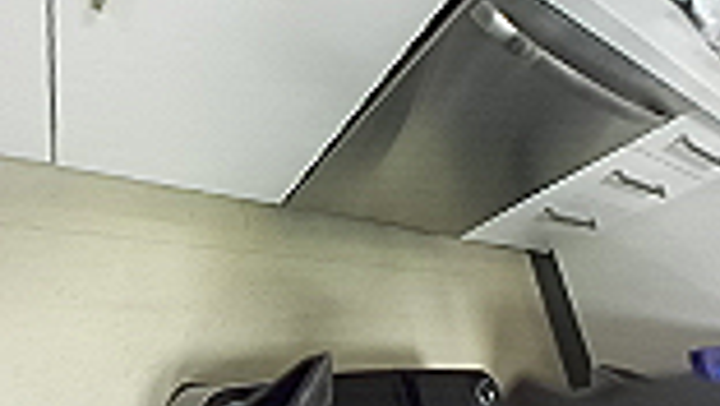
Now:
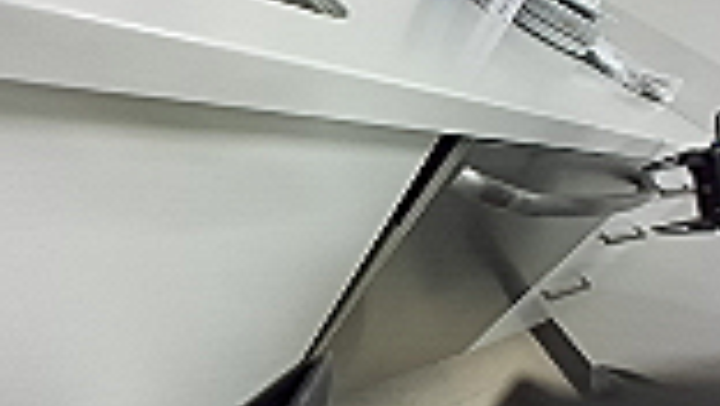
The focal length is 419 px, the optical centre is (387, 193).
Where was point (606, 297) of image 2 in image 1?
[607, 243]
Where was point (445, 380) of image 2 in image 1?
[437, 252]
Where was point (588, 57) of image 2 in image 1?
[686, 4]
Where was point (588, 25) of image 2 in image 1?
out of view
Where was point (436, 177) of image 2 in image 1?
[463, 4]
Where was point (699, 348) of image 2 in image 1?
[668, 311]
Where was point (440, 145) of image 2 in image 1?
out of view
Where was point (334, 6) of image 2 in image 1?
out of view
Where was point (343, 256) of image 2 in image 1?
[379, 52]
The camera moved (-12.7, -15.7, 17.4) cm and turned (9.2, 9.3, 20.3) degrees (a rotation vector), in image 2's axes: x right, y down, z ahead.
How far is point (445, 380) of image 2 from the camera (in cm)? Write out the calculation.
In image 1: (437, 252)
Lens distortion: small
Without the rotation = (437, 252) rotated by (-9.2, -9.3, -20.3) degrees = (400, 311)
Disparity in y = 311 − 380 = -69 px
Pixels from centre = 311 − 193 = 118 px
Depth = (focal length × move down − pixels from centre × move ahead) ÷ disparity = (419 × (-15.7) − 118 × 17.4) ÷ (-69) = (-6578.3 − 2053.2) ÷ (-69) = -8631.5 ÷ (-69) = 125.1 cm
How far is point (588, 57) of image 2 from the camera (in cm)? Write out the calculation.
In image 1: (686, 4)
Lens distortion: small
Without the rotation = (686, 4) rotated by (-9.2, -9.3, -20.3) degrees = (520, 24)
Disparity in x = 520 − 588 = -68 px
Pixels from centre = 520 − 387 = 133 px
Depth = (focal length × move right − pixels from centre × move ahead) ÷ disparity = (419 × (-12.7) − 133 × 17.4) ÷ (-68) = (-5321.3 − 2314.2) ÷ (-68) = -7635.5 ÷ (-68) = 112.3 cm
